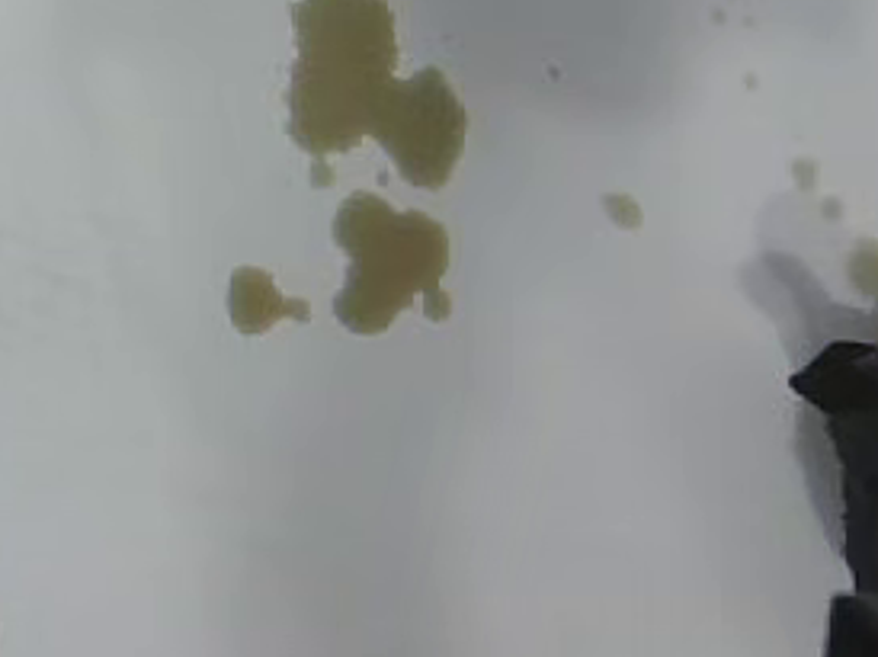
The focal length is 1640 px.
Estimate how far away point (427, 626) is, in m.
0.369
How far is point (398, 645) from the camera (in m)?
0.373
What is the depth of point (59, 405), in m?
0.405
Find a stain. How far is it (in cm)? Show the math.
Position in the image: (395, 245)
Opposite edges: (392, 206), (392, 322)
Size in the image = 322 - 206 = 116 px
True size ≈ 2.6 cm
Depth = focal length × true size / size in the image = 1640 × 2.6 / 116 = 36.8 cm
